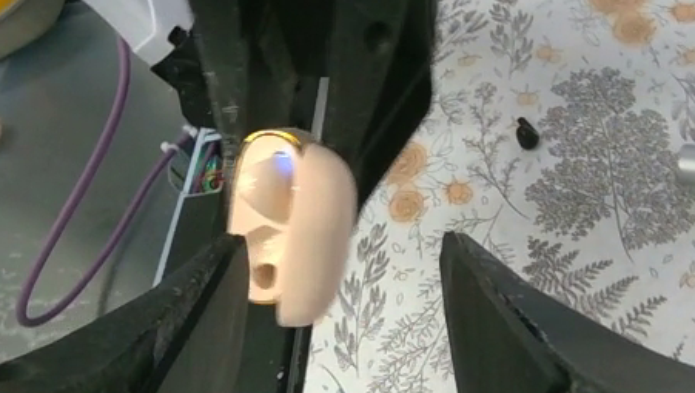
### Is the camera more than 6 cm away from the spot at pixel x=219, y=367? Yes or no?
yes

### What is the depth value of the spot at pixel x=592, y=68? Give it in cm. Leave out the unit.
49.7

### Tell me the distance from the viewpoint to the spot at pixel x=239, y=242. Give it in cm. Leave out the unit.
14.2

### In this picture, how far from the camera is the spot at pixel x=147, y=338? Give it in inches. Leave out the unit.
3.4

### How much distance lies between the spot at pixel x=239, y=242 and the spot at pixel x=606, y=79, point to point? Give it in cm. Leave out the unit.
41.7

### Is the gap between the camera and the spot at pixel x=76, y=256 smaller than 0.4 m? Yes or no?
no

